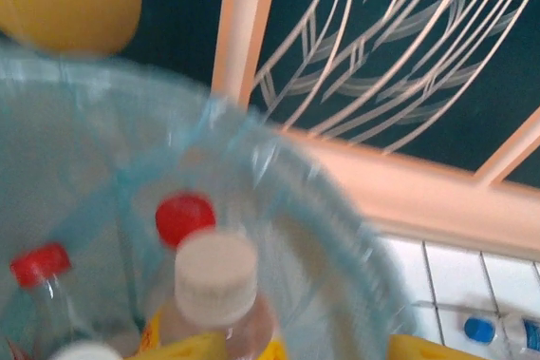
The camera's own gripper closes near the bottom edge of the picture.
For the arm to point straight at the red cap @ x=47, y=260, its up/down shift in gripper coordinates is 5.6 centimeters down.
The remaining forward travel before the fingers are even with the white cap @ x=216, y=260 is 4.5 centimeters.
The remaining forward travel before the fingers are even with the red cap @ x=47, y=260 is 12.6 centimeters.
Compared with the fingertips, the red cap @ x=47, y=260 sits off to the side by 16.0 centimeters to the left.
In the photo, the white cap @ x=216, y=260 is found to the left of the gripper.
